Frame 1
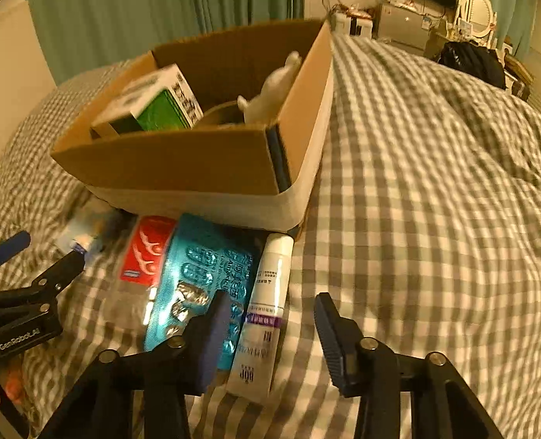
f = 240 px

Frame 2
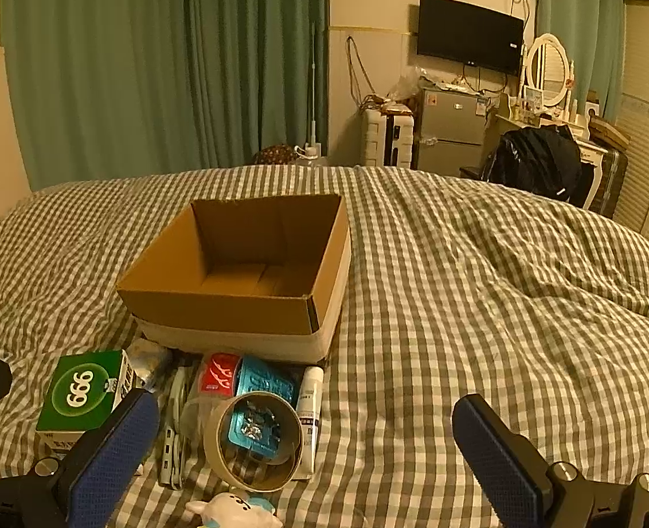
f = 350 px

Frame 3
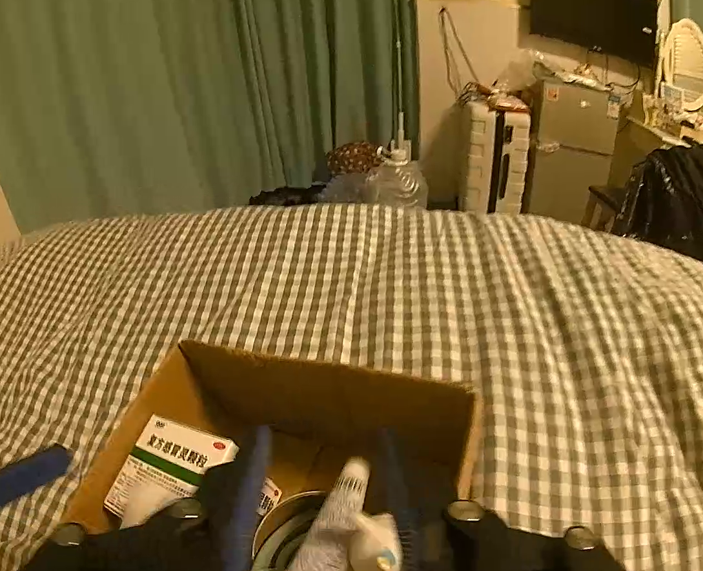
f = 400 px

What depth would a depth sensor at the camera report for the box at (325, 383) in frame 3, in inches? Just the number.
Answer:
9.6
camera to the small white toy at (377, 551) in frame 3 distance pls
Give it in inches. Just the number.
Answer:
6.4
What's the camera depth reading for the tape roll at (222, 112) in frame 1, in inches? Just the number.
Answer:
8.9
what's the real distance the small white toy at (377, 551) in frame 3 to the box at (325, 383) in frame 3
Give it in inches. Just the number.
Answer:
4.3
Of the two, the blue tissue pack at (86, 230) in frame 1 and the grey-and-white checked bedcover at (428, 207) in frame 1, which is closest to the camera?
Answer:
grey-and-white checked bedcover
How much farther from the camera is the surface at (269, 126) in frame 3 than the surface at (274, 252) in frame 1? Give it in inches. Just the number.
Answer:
77.4
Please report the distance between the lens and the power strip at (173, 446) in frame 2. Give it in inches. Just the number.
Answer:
10.3
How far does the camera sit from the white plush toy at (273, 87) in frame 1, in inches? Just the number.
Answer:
5.7
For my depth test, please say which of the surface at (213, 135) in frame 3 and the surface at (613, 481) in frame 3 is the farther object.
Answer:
surface at (213, 135) in frame 3
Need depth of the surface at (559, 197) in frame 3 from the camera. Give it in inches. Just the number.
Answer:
65.7
